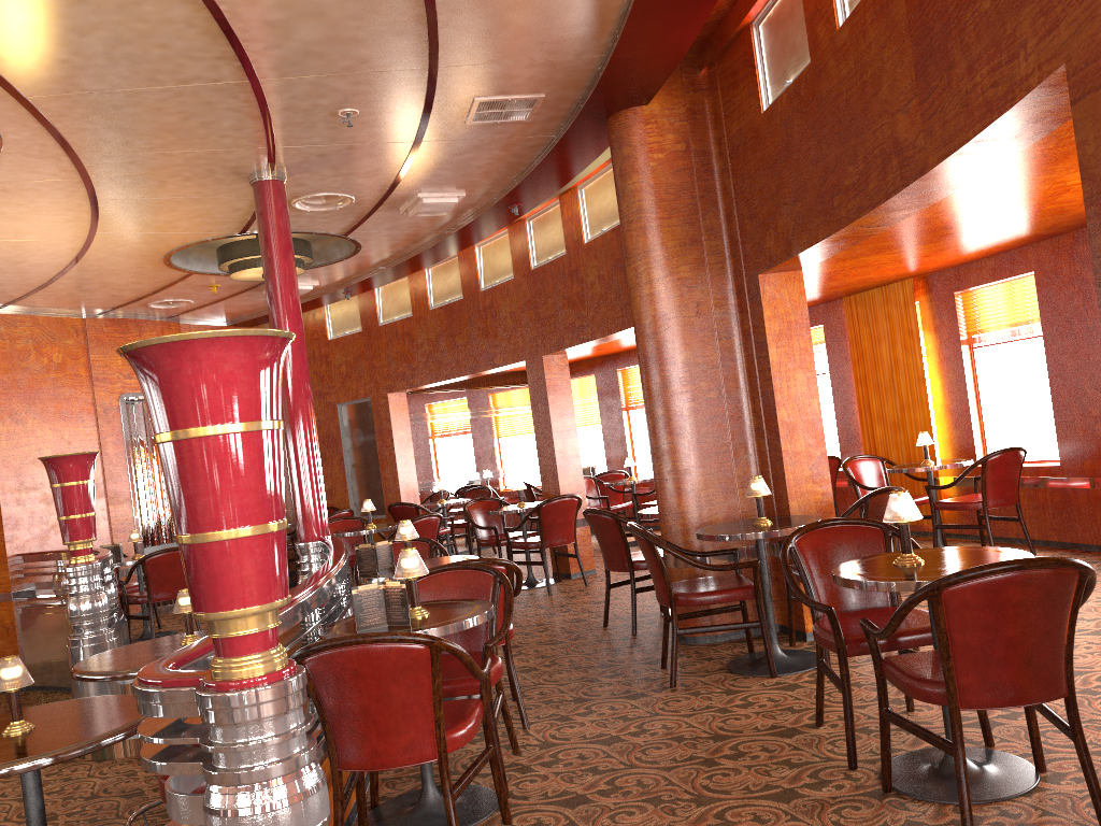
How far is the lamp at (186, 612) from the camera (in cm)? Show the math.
Edge pixels: (178, 591), (193, 643)
Physical span ~ 26.0 cm
Apparent span = sqrt((193 - 178)**2 + (643 - 591)**2) = 54 px
Focal length ~ 950 px
Distance from the camera = focal length * physical span / apparent span = 950 * 26.0 / 54 = 457.4 cm
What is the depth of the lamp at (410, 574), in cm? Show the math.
Edge pixels: (403, 549), (427, 618)
Physical span ~ 27.1 cm
Apparent span = sqrt((427 - 403)**2 + (618 - 549)**2) = 73 px
Distance from the camera = focal length * physical span / apparent span = 950 * 27.1 / 73 = 352.7 cm
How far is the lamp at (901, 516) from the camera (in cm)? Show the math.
Edge pixels: (902, 488), (904, 569)
Physical span ~ 27.6 cm
Apparent span = sqrt((904 - 902)**2 + (569 - 488)**2) = 81 px
Distance from the camera = focal length * physical span / apparent span = 950 * 27.6 / 81 = 323.7 cm
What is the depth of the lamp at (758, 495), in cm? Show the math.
Edge pixels: (754, 475), (767, 527)
Physical span ~ 27.7 cm
Apparent span = sqrt((767 - 754)**2 + (527 - 475)**2) = 54 px
Distance from the camera = focal length * physical span / apparent span = 950 * 27.7 / 54 = 487.3 cm
